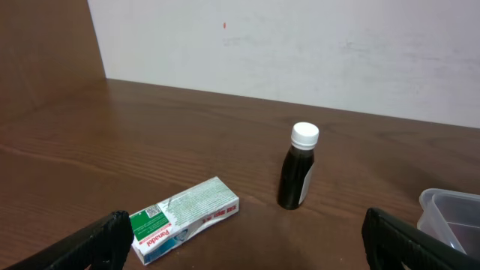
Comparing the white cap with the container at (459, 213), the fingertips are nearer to the white cap.
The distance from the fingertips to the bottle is eight inches.
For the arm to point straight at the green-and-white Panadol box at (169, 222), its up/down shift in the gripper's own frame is five inches down.
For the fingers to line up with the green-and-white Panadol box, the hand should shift three inches to the left.
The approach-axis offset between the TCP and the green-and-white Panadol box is five inches.
